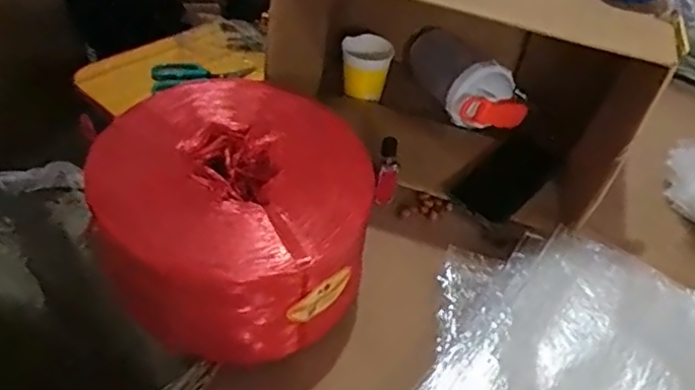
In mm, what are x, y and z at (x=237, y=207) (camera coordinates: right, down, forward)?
(-96, 11, 528)

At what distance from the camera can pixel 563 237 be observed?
2.173ft

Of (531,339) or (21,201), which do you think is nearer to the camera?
(531,339)

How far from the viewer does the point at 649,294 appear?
2.035 ft

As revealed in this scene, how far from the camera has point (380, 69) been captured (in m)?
0.832

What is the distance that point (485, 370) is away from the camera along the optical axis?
0.541m

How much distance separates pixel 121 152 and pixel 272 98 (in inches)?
6.53

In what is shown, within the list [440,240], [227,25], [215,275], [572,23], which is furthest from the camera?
[227,25]

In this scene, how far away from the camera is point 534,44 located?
0.851 metres

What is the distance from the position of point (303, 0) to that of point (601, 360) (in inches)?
18.74

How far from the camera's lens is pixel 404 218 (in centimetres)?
71.1

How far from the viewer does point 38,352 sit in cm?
75.2

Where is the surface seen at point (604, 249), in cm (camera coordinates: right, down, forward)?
(28.1, 6.0, 66.2)

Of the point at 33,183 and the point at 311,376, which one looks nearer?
the point at 311,376

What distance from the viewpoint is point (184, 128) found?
608mm

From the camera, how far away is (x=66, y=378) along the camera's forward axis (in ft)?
2.573

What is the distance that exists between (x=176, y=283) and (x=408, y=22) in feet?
1.755

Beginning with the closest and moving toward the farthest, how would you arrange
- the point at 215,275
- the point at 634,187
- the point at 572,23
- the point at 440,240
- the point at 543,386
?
the point at 215,275
the point at 543,386
the point at 572,23
the point at 440,240
the point at 634,187

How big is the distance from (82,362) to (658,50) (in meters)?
0.765

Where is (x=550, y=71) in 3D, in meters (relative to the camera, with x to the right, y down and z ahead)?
(0.280, -0.171, 0.835)

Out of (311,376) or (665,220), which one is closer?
(311,376)

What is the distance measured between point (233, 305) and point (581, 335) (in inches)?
12.94

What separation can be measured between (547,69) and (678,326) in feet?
1.290
